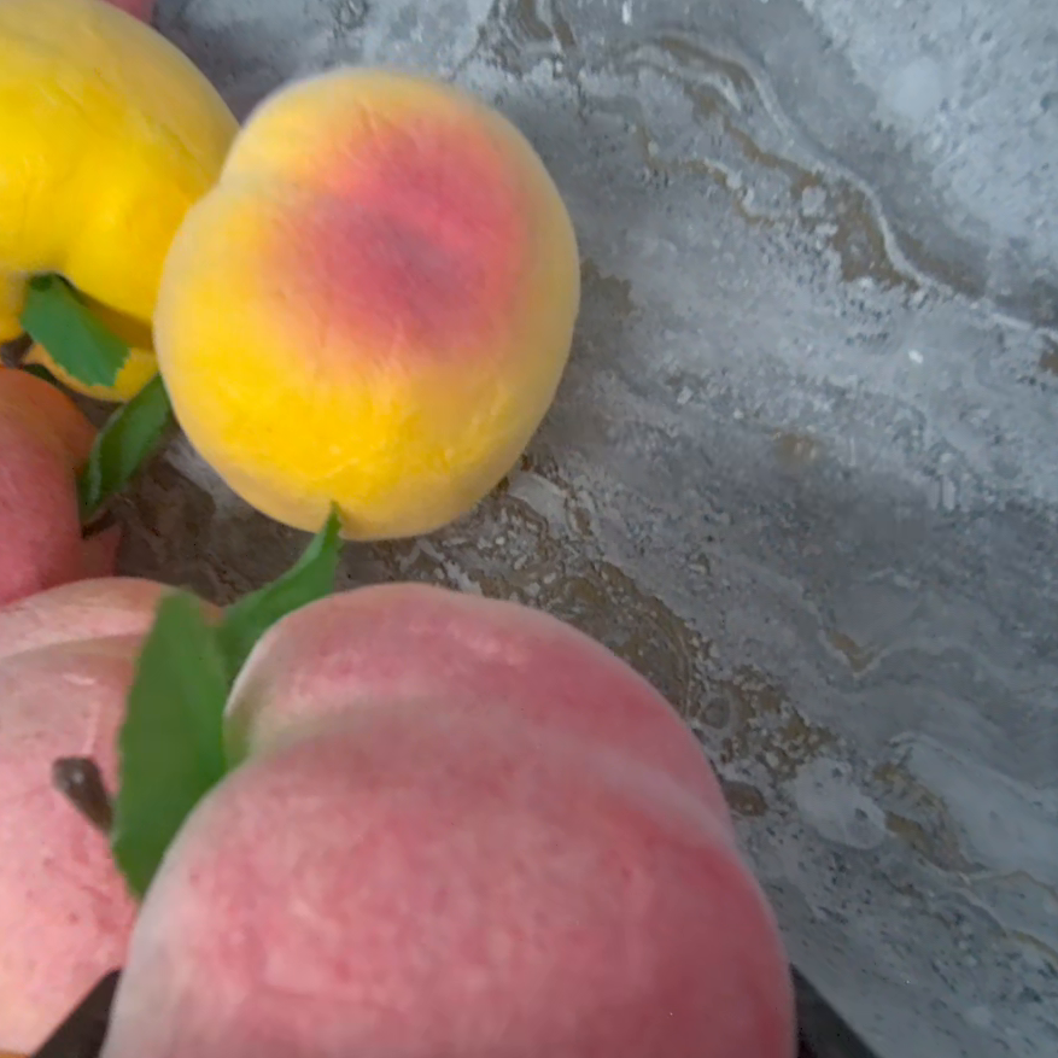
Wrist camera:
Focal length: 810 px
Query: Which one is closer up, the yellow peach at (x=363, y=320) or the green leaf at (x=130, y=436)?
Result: the yellow peach
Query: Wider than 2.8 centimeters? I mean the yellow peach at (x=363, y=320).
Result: yes
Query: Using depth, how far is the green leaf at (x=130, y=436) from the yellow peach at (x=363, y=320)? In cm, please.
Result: 8.8 centimeters
